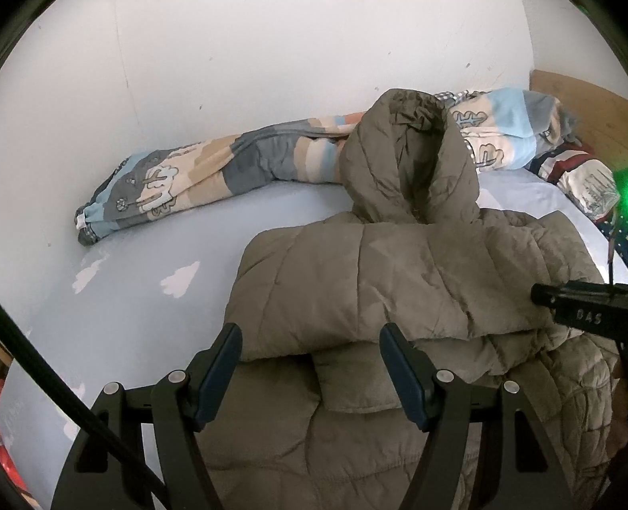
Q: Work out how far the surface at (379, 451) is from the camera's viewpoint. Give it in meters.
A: about 0.120 meters
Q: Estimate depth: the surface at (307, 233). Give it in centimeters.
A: about 26.3 centimeters
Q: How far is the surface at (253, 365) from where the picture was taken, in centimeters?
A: about 18.6 centimeters
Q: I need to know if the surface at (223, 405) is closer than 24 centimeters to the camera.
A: yep
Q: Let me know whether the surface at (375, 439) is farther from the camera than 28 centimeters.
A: nope
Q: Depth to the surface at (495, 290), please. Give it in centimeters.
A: about 16.4 centimeters
